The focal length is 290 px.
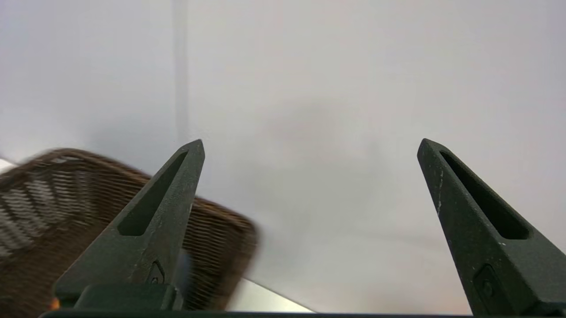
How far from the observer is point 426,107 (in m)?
0.215

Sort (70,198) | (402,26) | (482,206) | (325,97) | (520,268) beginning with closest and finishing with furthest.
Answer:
1. (520,268)
2. (482,206)
3. (402,26)
4. (325,97)
5. (70,198)

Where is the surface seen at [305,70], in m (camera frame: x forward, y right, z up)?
(0.235, 0.016, 0.075)

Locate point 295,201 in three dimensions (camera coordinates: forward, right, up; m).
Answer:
(0.300, 0.010, -0.041)

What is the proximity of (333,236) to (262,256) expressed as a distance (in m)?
0.104

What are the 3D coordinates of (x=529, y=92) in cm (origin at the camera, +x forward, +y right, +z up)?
(18.8, 16.1, 4.7)

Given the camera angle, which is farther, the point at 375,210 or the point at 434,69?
the point at 375,210

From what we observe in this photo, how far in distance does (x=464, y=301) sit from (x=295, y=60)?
277mm

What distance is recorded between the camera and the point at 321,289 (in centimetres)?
34.6

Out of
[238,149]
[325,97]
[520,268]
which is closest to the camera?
[520,268]

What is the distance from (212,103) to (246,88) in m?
0.043

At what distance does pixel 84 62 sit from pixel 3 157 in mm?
309

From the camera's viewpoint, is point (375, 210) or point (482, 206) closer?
point (482, 206)

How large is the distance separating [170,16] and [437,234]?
1.012 ft

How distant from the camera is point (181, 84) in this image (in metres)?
0.286

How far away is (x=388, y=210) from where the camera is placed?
264 millimetres

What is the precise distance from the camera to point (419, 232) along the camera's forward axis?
262mm

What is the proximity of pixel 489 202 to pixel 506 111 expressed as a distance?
0.144m

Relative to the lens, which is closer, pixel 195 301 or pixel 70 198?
pixel 195 301

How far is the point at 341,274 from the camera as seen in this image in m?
0.322

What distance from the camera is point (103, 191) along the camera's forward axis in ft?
1.244

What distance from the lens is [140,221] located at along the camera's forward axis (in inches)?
3.43

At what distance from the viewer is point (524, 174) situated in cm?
21.0
